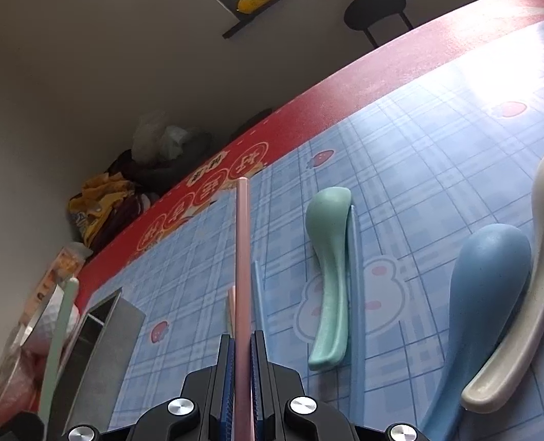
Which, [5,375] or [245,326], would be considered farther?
[5,375]

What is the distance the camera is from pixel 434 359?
10.9cm

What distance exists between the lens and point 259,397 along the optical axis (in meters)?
0.078

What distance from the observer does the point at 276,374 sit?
0.088 meters

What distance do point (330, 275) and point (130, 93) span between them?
4.223 ft

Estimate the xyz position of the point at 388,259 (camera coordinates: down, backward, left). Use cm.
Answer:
(1.9, -16.4, -6.4)

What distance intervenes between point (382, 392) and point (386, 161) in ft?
0.548

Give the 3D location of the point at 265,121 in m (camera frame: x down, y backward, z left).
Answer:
(-0.168, -0.521, 0.009)

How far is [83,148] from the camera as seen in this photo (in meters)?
1.201

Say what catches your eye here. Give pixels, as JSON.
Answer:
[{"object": "raised pink chopstick", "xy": [241, 263]}]

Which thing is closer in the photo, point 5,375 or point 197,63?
point 5,375

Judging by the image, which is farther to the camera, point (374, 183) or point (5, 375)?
point (5, 375)

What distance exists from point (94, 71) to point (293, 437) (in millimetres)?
1443

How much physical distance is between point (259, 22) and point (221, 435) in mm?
1226

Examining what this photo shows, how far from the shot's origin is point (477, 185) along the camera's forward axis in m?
0.155

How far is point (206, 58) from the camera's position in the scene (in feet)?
3.575

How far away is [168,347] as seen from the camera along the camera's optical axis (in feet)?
0.785

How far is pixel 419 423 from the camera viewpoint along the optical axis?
0.306 feet
